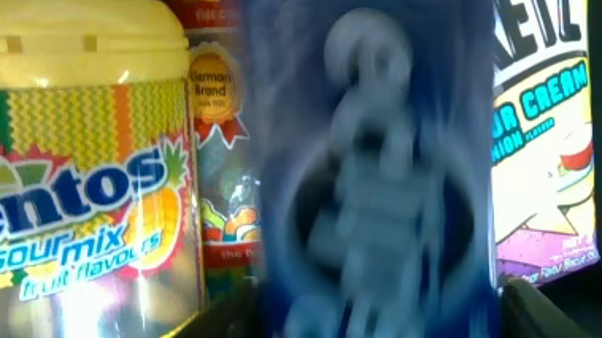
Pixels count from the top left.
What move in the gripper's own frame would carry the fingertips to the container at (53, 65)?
6.7 centimeters to the left, 3.6 centimeters up, 2.9 centimeters forward
